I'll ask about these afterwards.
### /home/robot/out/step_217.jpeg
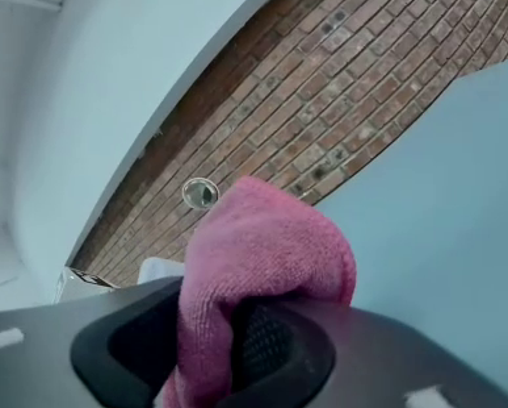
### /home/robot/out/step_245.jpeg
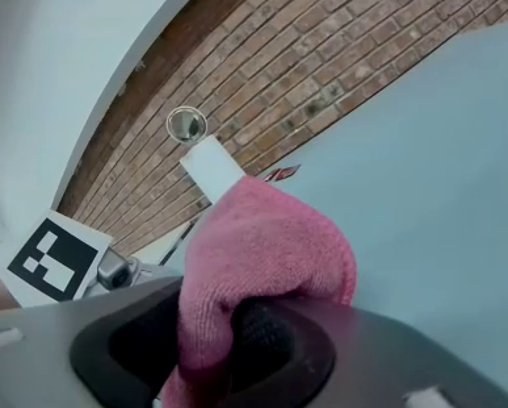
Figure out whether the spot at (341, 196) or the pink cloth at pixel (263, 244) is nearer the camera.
the pink cloth at pixel (263, 244)
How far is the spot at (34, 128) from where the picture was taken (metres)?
0.706 meters
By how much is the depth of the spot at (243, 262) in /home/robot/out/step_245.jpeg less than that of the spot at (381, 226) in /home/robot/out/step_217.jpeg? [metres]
0.274 meters
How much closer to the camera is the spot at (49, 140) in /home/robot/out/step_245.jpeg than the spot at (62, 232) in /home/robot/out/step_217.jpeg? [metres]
0.384 meters
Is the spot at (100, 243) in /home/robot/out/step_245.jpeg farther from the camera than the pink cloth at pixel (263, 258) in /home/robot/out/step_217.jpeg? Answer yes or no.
yes
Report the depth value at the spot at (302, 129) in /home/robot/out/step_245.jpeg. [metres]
0.663 meters
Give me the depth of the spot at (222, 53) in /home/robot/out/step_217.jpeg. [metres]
0.635 meters
